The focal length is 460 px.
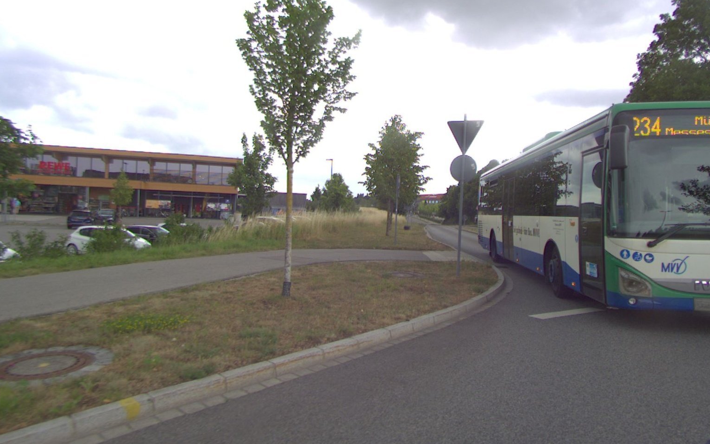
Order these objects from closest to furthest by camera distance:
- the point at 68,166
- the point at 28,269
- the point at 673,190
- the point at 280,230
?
the point at 673,190 → the point at 28,269 → the point at 280,230 → the point at 68,166

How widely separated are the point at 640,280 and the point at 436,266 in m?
6.25

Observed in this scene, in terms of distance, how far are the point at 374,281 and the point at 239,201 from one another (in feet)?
58.0

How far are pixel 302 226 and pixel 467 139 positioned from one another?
31.9 ft

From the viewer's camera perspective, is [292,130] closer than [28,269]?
Yes

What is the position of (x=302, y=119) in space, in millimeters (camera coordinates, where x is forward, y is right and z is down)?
(6741, -783, -1452)

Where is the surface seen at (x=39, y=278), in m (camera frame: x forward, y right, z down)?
(8.11, -5.54, 0.94)

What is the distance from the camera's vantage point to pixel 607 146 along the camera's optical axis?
20.3 ft

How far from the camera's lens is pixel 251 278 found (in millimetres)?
8798

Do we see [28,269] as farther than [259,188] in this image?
No

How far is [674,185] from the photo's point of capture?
7484mm

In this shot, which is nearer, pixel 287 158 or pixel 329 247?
pixel 287 158

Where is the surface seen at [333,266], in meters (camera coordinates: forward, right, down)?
(11.12, -0.52, 1.03)

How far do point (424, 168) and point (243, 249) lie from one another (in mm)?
13240

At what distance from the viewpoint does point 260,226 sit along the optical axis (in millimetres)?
18336

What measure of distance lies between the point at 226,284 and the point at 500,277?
224 inches

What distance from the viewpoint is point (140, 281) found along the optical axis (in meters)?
8.10

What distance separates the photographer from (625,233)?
5963 millimetres

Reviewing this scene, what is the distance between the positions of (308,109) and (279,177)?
19.7 meters

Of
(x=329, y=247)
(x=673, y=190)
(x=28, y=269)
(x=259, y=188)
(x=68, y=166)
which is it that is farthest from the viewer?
(x=68, y=166)

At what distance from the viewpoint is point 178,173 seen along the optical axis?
62887mm

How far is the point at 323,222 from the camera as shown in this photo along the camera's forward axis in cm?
2240

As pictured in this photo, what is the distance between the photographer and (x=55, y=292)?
7.01 m
